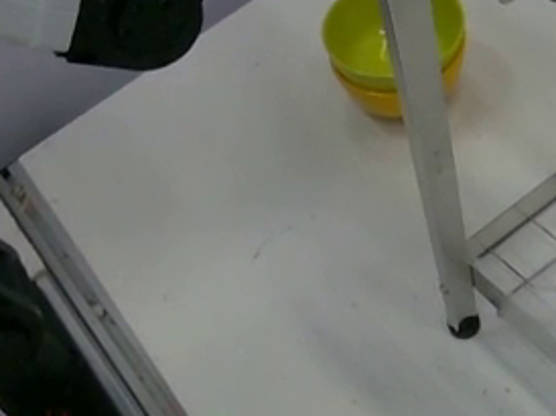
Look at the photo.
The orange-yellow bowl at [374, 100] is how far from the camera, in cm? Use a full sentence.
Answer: The range from the camera to the orange-yellow bowl at [374, 100] is 64.9 cm.
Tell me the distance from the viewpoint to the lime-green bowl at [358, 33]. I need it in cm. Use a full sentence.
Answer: The lime-green bowl at [358, 33] has a depth from the camera of 68.9 cm.
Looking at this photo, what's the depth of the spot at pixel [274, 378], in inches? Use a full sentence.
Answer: The camera is separated from the spot at pixel [274, 378] by 22.8 in.
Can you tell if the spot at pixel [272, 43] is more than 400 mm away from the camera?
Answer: yes
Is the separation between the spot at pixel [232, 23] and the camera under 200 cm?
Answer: yes
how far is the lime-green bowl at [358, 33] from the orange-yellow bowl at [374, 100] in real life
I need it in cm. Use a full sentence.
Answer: The distance from the orange-yellow bowl at [374, 100] to the lime-green bowl at [358, 33] is 7.2 cm.
